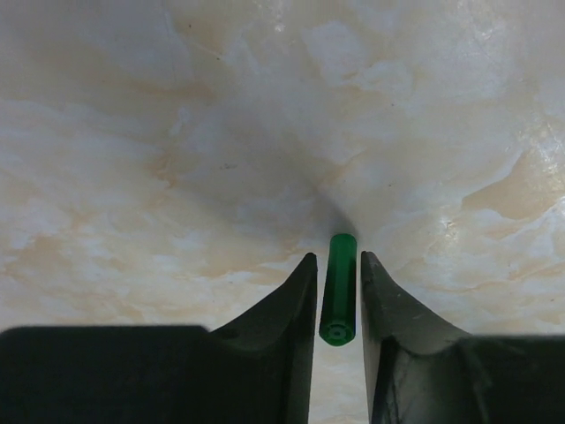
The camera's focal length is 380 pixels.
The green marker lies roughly 0.020 meters from the fingertips.
